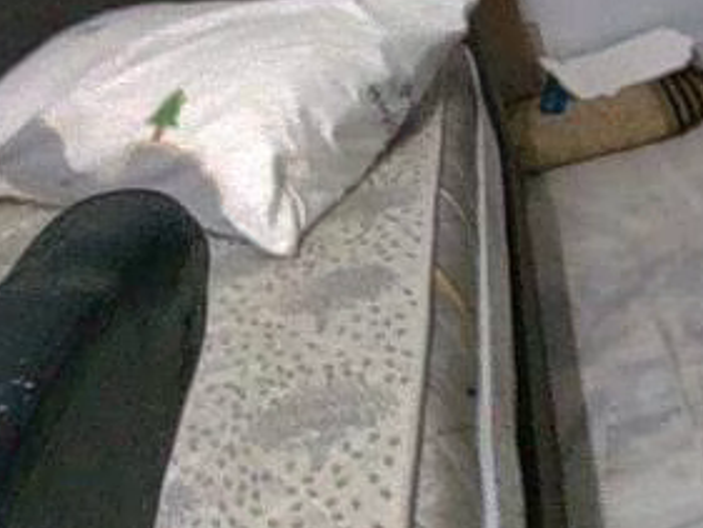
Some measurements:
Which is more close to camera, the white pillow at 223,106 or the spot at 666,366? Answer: white pillow at 223,106
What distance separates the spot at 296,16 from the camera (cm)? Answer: 101.6
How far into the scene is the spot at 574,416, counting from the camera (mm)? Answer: 1216
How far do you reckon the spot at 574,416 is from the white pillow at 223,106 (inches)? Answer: 22.1
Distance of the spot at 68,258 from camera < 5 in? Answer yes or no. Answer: yes
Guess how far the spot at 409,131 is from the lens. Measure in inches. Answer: 41.2
